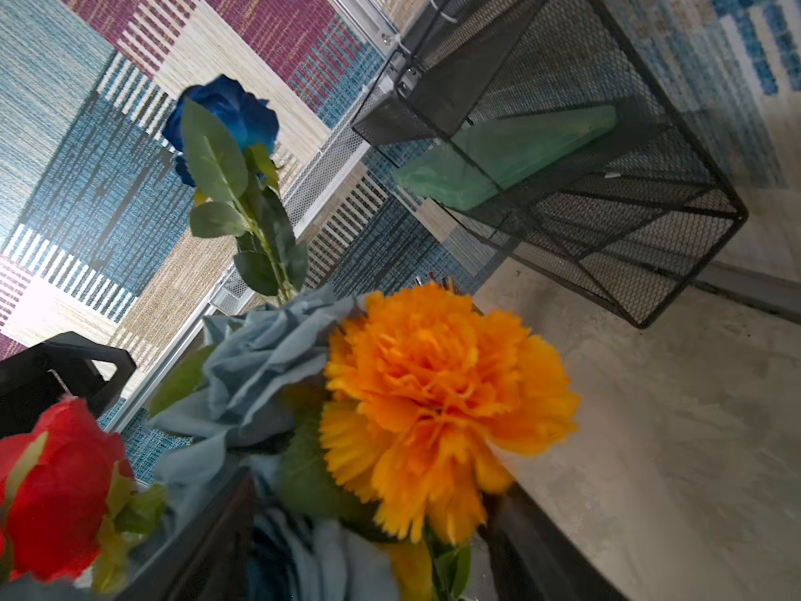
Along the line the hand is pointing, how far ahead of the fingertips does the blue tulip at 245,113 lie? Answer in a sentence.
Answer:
The approach-axis offset between the TCP and the blue tulip at 245,113 is 7 in.
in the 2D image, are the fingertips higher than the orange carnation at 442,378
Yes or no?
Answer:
No.
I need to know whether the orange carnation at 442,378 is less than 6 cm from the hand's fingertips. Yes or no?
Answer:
Yes
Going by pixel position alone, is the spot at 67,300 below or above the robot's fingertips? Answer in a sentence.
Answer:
In the photo, the spot at 67,300 is above the robot's fingertips.
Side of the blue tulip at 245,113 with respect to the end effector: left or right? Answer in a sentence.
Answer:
To grasp the blue tulip at 245,113, the jaws have to slide left.
